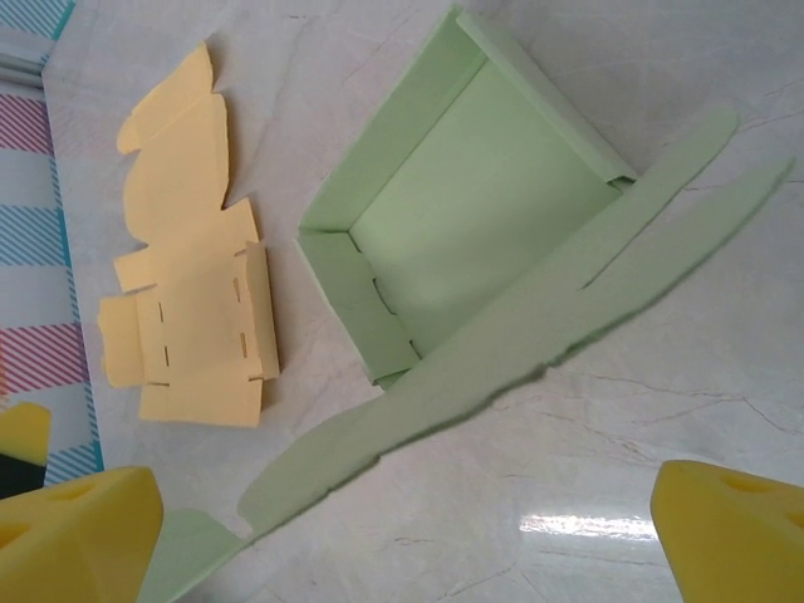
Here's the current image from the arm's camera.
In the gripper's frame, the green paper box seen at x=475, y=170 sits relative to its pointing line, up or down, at 0.9 inches up.
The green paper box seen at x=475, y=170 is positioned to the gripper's right.
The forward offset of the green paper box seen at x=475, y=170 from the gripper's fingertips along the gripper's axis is 7.5 inches.
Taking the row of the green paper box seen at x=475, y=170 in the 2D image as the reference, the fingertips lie below it.
